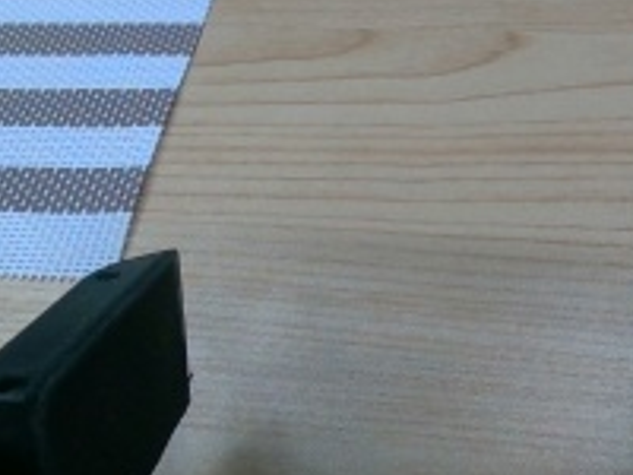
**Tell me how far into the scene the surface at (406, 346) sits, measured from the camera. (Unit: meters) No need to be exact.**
Around 0.11 meters.

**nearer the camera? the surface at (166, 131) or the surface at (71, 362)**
The surface at (71, 362).

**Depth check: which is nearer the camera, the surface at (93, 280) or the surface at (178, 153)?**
The surface at (93, 280).

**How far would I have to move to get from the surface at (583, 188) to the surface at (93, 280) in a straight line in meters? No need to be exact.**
Around 0.09 meters.

